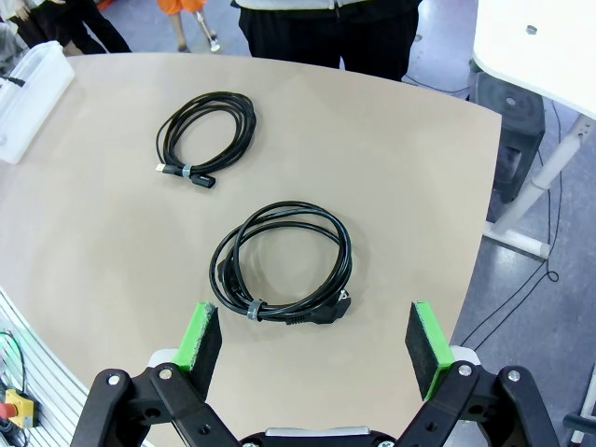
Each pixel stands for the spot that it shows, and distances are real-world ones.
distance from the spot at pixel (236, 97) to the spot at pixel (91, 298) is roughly 376mm
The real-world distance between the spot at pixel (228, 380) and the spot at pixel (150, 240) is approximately 222mm.
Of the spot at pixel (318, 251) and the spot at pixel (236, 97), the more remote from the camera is the spot at pixel (236, 97).
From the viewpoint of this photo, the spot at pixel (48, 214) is 520mm away.
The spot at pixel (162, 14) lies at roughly 2444mm from the camera.
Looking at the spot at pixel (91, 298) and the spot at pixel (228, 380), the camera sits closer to the spot at pixel (228, 380).
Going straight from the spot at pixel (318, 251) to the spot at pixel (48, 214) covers 526mm.
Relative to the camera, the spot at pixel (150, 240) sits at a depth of 441mm.
